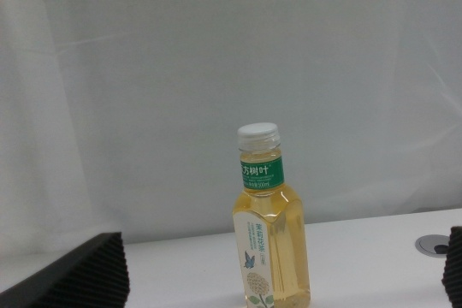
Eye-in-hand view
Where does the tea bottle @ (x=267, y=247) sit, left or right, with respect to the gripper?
Left!
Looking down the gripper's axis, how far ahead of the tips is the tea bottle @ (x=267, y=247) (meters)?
0.209 meters in the pointing direction.
